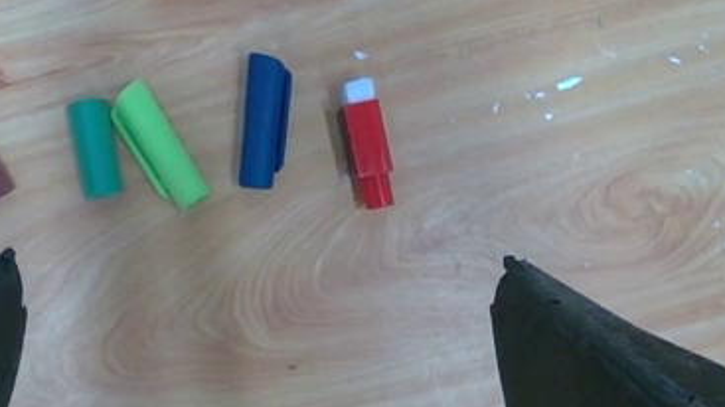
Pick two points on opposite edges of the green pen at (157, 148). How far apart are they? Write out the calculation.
True size ≈ 4.0 cm
Edges: (122, 90), (190, 204)
Apparent size = √((190 - 122)² + (204 - 90)²) = 133 px
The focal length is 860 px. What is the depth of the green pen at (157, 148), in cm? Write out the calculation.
Depth = focal length × true size / apparent size = 860 × 4.0 / 133 = 25.9 cm
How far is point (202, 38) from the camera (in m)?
0.275
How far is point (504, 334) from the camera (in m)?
0.143
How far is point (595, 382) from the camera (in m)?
0.105
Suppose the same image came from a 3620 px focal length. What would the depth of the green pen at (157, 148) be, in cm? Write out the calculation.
Depth = focal length × true size / apparent size = 3620 × 4.0 / 133 = 108.9 cm
